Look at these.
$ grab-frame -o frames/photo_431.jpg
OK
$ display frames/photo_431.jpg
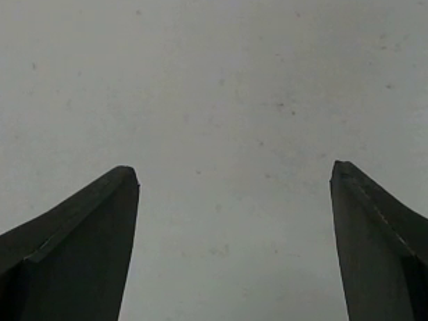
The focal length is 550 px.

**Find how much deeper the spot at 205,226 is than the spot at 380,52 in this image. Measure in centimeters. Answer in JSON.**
{"estimate_cm": 3.5}

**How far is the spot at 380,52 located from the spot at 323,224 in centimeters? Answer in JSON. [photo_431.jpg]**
{"estimate_cm": 7.7}

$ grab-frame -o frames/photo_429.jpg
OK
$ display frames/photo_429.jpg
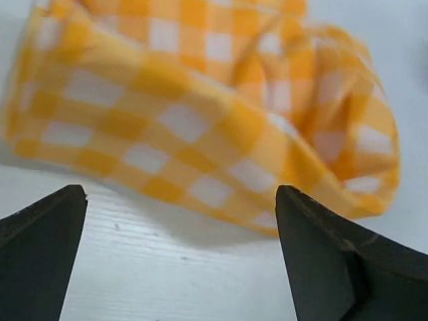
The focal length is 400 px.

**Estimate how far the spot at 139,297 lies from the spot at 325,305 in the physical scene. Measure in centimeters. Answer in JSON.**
{"estimate_cm": 20.1}

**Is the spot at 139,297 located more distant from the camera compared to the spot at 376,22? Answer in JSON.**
{"estimate": false}

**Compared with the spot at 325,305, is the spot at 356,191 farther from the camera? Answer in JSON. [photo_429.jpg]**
{"estimate": true}

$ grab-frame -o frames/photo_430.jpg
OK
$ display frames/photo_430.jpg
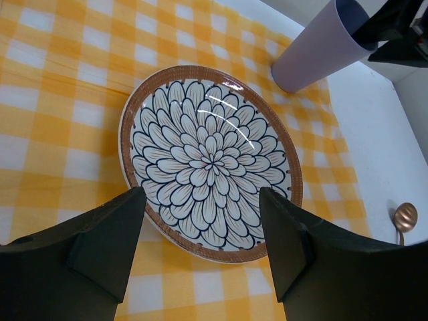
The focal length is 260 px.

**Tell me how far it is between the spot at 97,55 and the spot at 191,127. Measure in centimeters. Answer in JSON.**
{"estimate_cm": 11.7}

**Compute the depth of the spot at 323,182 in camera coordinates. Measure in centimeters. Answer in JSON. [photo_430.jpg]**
{"estimate_cm": 36.8}

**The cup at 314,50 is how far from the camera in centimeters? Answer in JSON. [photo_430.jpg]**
{"estimate_cm": 34.3}

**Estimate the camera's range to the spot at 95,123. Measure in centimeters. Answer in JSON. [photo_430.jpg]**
{"estimate_cm": 22.9}

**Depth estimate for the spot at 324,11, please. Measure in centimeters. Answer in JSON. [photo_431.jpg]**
{"estimate_cm": 23.8}

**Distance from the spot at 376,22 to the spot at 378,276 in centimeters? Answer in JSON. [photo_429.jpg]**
{"estimate_cm": 49.9}

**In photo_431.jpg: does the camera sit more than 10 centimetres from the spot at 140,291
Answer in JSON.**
{"estimate": true}

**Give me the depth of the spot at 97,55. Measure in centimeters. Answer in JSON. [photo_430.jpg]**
{"estimate_cm": 25.7}

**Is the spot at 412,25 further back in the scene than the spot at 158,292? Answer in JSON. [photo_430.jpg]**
{"estimate": true}

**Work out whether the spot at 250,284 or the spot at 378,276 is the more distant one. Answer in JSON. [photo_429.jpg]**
{"estimate": "spot at 250,284"}

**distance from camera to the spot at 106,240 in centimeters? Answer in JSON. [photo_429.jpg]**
{"estimate_cm": 27.5}

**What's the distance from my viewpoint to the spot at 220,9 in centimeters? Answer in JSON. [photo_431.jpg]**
{"estimate_cm": 26.7}

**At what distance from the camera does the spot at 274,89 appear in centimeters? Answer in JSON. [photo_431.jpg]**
{"estimate_cm": 24.8}

